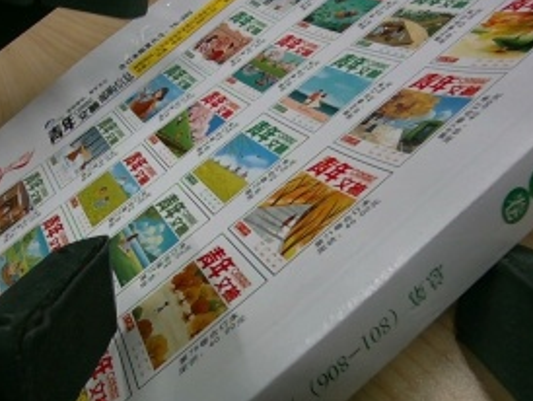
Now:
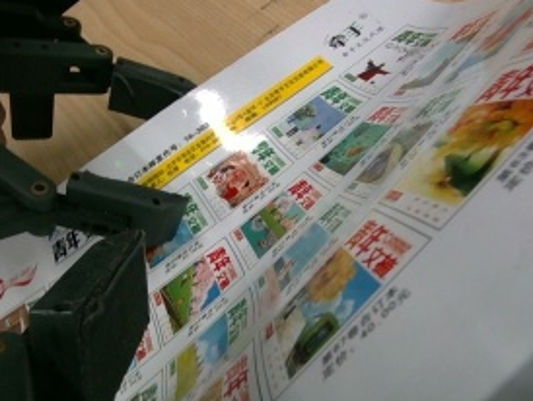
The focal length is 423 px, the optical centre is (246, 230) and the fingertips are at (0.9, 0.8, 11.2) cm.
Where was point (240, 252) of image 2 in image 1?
[236, 91]
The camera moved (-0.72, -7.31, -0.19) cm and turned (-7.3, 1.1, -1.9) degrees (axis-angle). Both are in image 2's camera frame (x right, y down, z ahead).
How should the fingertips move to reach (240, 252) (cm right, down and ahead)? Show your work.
In image 1: (236, 91)
Lens distortion: small
Without the rotation = (236, 91) rotated by (7.3, -1.1, 1.9) degrees = (233, 28)
Parallax in y = 28 - 252 = -224 px
Pixels from centre = 28 - 230 = -202 px
Depth = (focal length * move down - pixels from centre * move ahead) / parallax = (423 * (-7.31) - (-202) * (-0.19)) / (-224) = (-3092.13 - 38.38) / (-224) = -3130.51 / (-224) = 14.0 cm
Right of the camera = (x - centre x) * depth / focal length = (240 - 246) * 14.0 / 423 = -0.2 cm
Down from the camera = (y - centre y) * depth / focal length = (252 - 230) * 14.0 / 423 = 0.7 cm
Offset = (right, down, depth) - fingertips = (-0.2, 0.7, 14.0) - (0.9, 0.8, 11.2) = (-1.1, -0.1, 2.8) cm
If I closed now, would that point be between the fingertips? no
